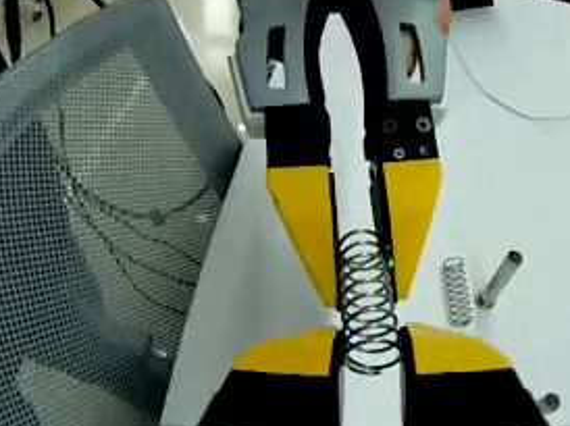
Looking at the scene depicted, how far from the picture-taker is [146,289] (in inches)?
12.62

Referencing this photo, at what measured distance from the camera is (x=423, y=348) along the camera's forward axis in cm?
10.3

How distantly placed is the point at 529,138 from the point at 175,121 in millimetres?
353

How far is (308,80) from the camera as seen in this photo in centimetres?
15.2

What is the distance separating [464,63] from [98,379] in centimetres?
51.9

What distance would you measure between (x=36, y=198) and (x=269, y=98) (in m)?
0.18

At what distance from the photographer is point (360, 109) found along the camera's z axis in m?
0.43

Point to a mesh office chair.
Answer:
[55, 271]

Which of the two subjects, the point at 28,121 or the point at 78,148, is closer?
the point at 28,121

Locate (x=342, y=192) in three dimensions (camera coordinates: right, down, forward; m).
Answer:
(0.048, -0.017, 0.364)

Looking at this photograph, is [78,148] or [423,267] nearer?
[78,148]

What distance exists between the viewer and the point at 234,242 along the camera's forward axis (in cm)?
33.2

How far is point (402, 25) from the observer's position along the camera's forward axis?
0.498 feet

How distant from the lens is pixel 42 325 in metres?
0.25

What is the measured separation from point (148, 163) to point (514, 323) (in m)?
0.30

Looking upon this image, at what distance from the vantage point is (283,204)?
14.7cm

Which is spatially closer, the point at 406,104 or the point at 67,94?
the point at 406,104

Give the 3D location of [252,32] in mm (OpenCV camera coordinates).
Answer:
(-14, -67, 155)
